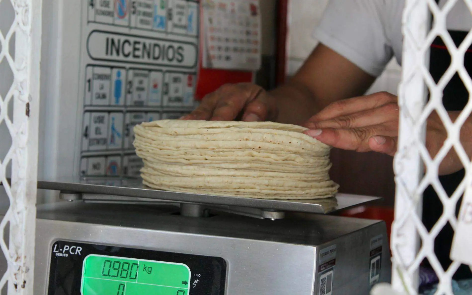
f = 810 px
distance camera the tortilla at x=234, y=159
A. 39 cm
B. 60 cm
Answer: B. 60 cm
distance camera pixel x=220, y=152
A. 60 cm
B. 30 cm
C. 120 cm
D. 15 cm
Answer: A. 60 cm
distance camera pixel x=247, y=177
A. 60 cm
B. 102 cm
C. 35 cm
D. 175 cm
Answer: A. 60 cm
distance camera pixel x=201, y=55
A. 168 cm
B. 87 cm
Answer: B. 87 cm
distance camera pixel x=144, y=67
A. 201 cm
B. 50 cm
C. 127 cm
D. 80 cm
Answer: D. 80 cm
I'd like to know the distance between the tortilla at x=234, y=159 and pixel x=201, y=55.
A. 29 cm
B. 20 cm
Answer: A. 29 cm
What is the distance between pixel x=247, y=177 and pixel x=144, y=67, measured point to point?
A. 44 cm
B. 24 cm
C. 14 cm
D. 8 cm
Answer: B. 24 cm
